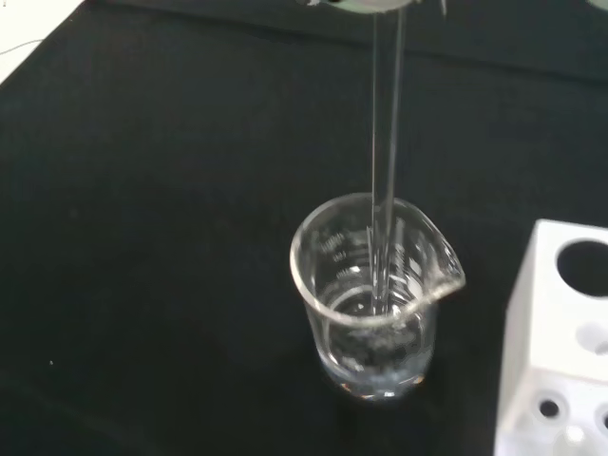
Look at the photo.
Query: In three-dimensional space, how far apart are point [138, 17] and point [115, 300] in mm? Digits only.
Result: 309
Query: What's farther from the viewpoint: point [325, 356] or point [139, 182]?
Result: point [139, 182]
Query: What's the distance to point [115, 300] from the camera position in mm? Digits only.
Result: 366
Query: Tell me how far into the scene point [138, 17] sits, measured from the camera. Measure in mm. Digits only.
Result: 551
